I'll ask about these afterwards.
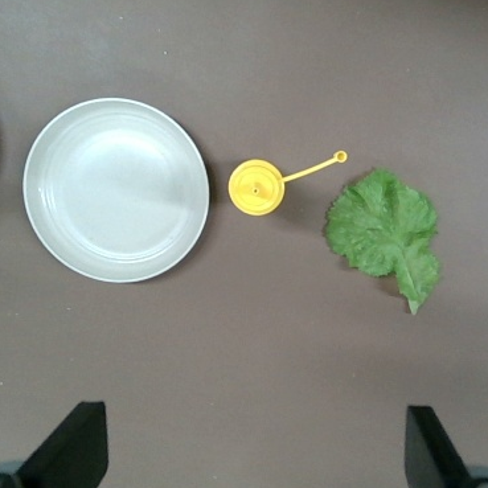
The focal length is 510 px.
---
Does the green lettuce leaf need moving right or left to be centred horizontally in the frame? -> Left.
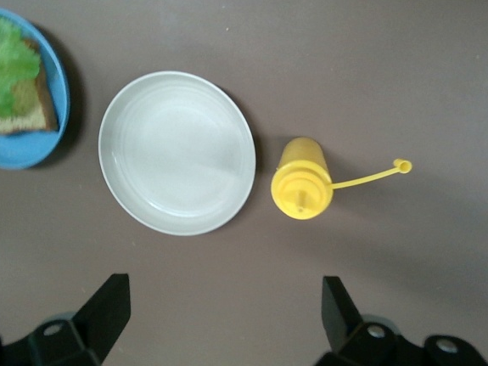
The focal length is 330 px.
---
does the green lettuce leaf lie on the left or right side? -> Left.
